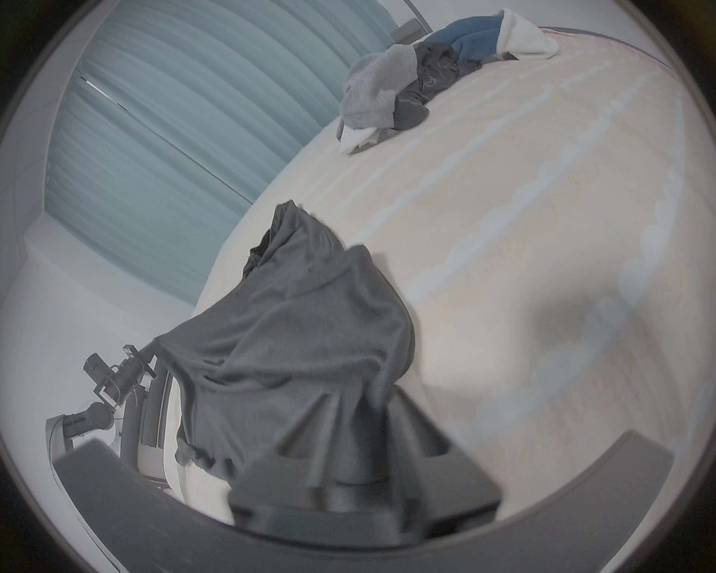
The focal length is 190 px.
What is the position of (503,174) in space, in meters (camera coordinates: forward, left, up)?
(0.104, -0.103, 0.079)

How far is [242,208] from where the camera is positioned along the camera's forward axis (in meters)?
1.38

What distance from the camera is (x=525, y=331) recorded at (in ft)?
0.22

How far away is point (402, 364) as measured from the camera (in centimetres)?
10.6

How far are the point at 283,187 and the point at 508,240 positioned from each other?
64.3cm

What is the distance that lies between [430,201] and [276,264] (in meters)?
0.24

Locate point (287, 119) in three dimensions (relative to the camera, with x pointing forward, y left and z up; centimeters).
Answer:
(100.7, 47.6, 112.3)

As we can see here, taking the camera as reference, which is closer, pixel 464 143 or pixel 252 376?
pixel 464 143

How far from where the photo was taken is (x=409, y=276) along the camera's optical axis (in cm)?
12.1

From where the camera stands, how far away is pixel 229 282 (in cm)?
46.2

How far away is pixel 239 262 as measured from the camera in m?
0.48

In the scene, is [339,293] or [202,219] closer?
[339,293]

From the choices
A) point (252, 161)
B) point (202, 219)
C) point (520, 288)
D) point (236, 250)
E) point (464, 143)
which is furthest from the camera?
point (202, 219)

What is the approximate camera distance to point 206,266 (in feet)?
5.57

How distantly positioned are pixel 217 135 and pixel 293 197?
129.3 cm

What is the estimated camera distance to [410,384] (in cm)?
9.1

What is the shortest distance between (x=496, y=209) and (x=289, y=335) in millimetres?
194

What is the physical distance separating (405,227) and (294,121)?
4.810 ft

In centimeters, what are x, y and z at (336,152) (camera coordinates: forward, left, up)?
(38.1, 4.9, 30.2)

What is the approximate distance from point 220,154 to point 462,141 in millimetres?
1623

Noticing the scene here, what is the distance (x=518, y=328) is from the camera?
70 millimetres

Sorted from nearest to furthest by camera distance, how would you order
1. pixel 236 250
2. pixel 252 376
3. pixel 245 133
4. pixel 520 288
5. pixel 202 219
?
pixel 520 288 → pixel 252 376 → pixel 236 250 → pixel 245 133 → pixel 202 219

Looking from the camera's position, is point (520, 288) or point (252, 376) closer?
point (520, 288)
